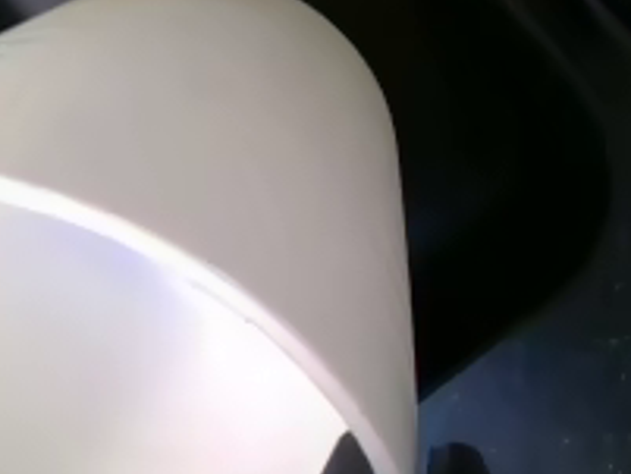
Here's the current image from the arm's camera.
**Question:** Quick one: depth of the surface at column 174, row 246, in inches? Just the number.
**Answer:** 3.1

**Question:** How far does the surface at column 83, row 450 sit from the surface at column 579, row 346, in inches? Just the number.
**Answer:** 3.5

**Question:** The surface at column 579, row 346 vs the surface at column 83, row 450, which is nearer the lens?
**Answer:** surface at column 83, row 450

